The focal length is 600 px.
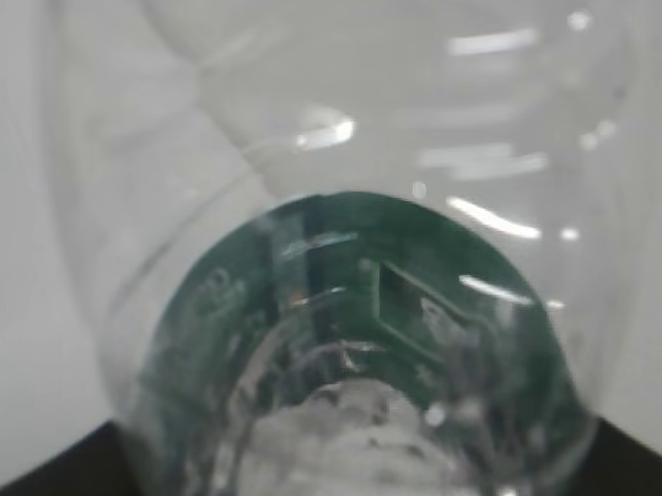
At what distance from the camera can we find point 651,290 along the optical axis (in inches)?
16.55

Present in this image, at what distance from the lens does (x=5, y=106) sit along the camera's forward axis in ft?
1.23

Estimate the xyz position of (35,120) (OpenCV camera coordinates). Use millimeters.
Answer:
(-187, -81, 387)

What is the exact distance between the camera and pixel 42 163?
374 mm

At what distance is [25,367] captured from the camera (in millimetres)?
304

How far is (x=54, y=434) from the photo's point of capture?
29.9 cm

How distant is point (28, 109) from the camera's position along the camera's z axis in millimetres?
388

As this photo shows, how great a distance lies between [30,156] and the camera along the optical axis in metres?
0.37

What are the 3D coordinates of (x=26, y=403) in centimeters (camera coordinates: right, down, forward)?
(-14.3, 7.3, 29.6)

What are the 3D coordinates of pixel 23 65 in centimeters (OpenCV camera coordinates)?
(-20.4, -12.1, 40.5)

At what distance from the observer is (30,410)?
0.971 ft

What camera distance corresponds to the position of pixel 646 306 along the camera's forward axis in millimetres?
422
